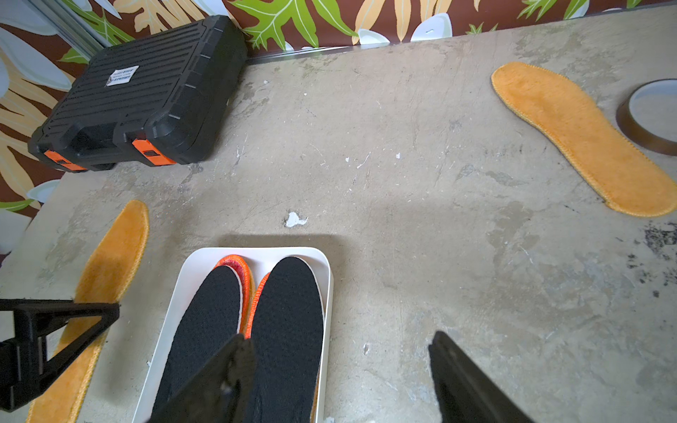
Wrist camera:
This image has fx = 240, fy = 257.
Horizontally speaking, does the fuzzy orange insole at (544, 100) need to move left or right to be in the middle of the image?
left
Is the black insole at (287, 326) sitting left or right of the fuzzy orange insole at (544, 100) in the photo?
left
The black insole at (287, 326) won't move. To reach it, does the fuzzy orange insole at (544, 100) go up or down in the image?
down
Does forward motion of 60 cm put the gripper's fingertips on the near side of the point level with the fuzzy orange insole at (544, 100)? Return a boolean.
false
